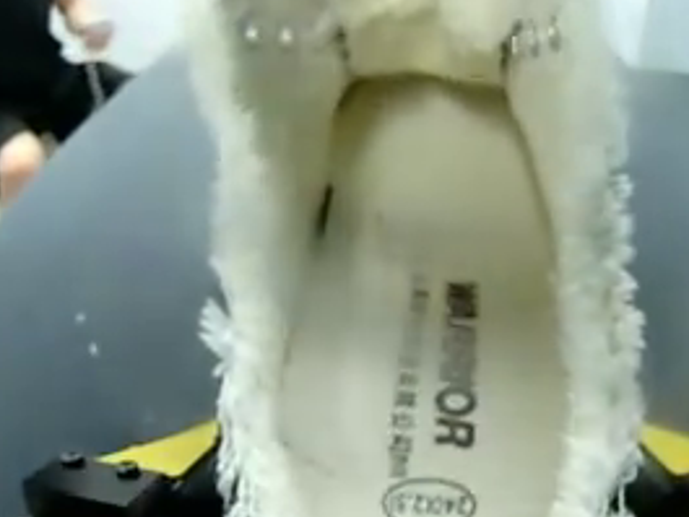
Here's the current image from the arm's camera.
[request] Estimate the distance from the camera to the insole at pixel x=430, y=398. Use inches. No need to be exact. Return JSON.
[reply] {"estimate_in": 4}
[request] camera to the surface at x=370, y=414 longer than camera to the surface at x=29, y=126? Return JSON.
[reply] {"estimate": false}
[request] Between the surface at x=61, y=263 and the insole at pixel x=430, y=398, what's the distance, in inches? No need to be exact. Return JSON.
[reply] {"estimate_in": 6}
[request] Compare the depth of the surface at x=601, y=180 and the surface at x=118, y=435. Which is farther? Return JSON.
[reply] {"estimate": "surface at x=118, y=435"}
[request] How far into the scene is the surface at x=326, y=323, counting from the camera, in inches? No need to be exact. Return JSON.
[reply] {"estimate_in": 5}
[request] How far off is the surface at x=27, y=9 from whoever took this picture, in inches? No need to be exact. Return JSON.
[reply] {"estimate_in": 39}
